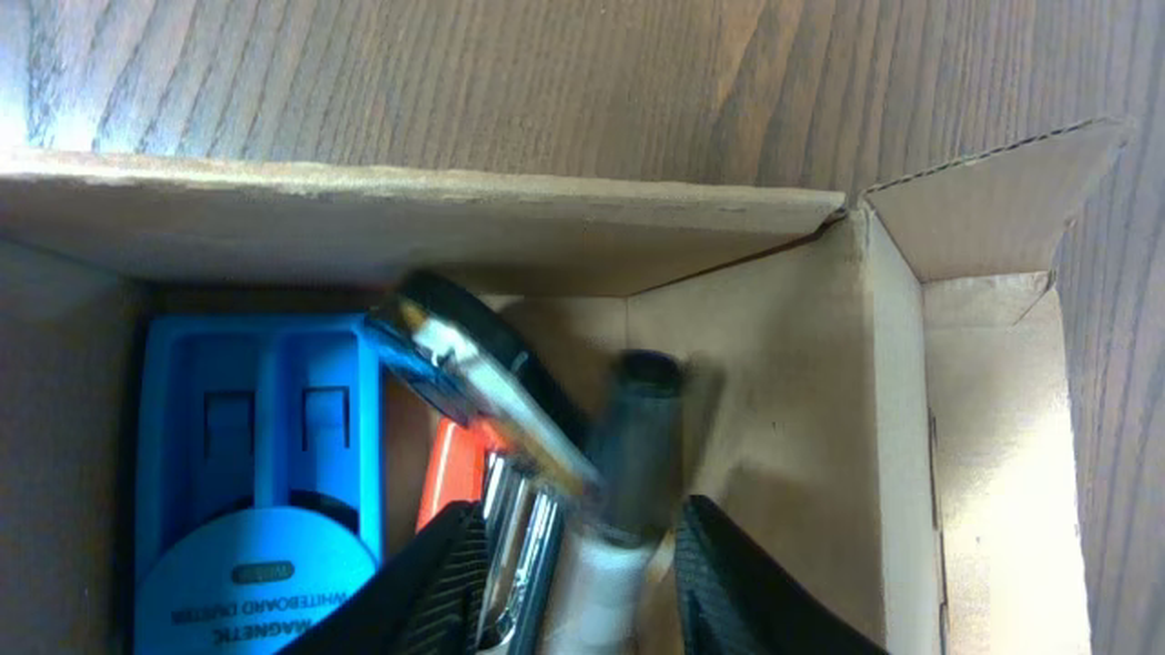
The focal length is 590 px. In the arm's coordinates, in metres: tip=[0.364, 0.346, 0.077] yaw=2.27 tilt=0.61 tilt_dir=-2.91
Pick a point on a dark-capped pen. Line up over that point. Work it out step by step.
Dark-capped pen: at (627, 446)
Going straight down, the gripper lands at: (503, 479)
Offset right in the picture ≈ 0.020 m
Offset up in the picture ≈ 0.012 m
Picture right, in the arm's axes = (cos(yaw), sin(yaw)) = (cos(2.27), sin(2.27)) = (-0.644, 0.765)
Picture up, in the arm's axes = (-sin(yaw), cos(yaw)) = (-0.765, -0.644)
Move = offset right · picture right + offset up · picture up = 0.020 · (-0.644, 0.765) + 0.012 · (-0.765, -0.644) = (-0.022, 0.008) m
New position = tip + move = (0.364, 0.346) + (-0.022, 0.008) = (0.342, 0.354) m
Length of the move = √((-0.022)² + 0.008²) = 0.023 m
Lined up already (within 0.02 m)? 0.023 ≥ 0.02, so no
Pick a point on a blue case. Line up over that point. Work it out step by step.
Blue case: at (255, 492)
Going straight down, the gripper lands at: (503, 479)
Offset right in the picture ≈ -0.059 m
Offset up in the picture ≈ 0.000 m
Picture right, in the arm's axes = (cos(yaw), sin(yaw)) = (cos(2.27), sin(2.27)) = (-0.644, 0.765)
Picture up, in the arm's axes = (-sin(yaw), cos(yaw)) = (-0.765, -0.644)
Move = offset right · picture right + offset up · picture up = -0.059 · (-0.644, 0.765) + 0.000 · (-0.765, -0.644) = (0.038, -0.045) m
New position = tip + move = (0.364, 0.346) + (0.038, -0.045) = (0.402, 0.301) m
Length of the move = √(0.038² + (-0.045)²) = 0.059 m
Lined up already (within 0.02 m)? 0.059 ≥ 0.02, so no
